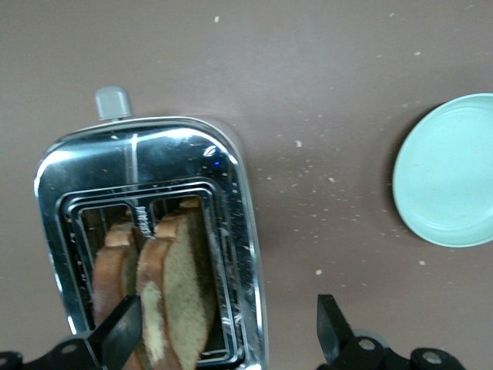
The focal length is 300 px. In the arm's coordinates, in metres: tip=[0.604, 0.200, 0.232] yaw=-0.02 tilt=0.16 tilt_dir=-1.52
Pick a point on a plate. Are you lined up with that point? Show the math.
Plate: at (442, 181)
Where the gripper would land: (233, 254)
Error right in the picture ≈ 0.272 m
Error up in the picture ≈ 0.007 m
Picture right, in the arm's axes = (cos(yaw), sin(yaw)) = (cos(-0.02), sin(-0.02)) = (1.000, -0.020)
Picture up, in the arm's axes = (-sin(yaw), cos(yaw)) = (0.020, 1.000)
Move = error right · picture right + error up · picture up = 0.272 · (1.000, -0.020) + 0.007 · (0.020, 1.000) = (0.272, 0.002) m
New position = tip + move = (0.604, 0.200) + (0.272, 0.002) = (0.876, 0.202) m
Length of the move = √(0.272² + 0.002²) = 0.272 m
Lined up (within 0.02 m)? 0.272 ≥ 0.02, so no
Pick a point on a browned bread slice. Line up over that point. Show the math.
Browned bread slice: at (175, 279)
Where the gripper would land: (233, 254)
Error right in the picture ≈ -0.040 m
Error up in the picture ≈ -0.008 m
Picture right, in the arm's axes = (cos(yaw), sin(yaw)) = (cos(-0.02), sin(-0.02)) = (1.000, -0.020)
Picture up, in the arm's axes = (-sin(yaw), cos(yaw)) = (0.020, 1.000)
Move = error right · picture right + error up · picture up = -0.040 · (1.000, -0.020) + (-0.008) · (0.020, 1.000) = (-0.040, -0.007) m
New position = tip + move = (0.604, 0.200) + (-0.040, -0.007) = (0.564, 0.193) m
Length of the move = √((-0.040)² + (-0.007)²) = 0.041 m
Already lined up (within 0.02 m)? 0.041 ≥ 0.02, so no
